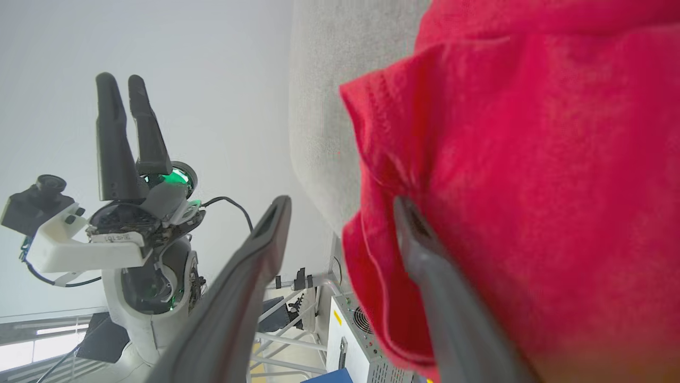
**Question:** Report the depth value at the spot at pixel (x=348, y=198). Round it.
**Answer:** approx. 24 cm

**Question:** In terms of distance from the camera, does the spot at pixel (x=184, y=307) exceed the spot at pixel (x=48, y=129)? Answer yes or no.
**Answer:** no

**Question:** Can you tell me which is farther away, the spot at pixel (x=116, y=235) or the spot at pixel (x=330, y=113)?
**Answer:** the spot at pixel (x=330, y=113)

**Question:** Checking: how far is the spot at pixel (x=50, y=227) from my camera right now? Round it.
**Answer:** approx. 17 cm

**Question:** is the spot at pixel (x=333, y=201) further away than 46 cm from cam
Answer yes or no.
**Answer:** no

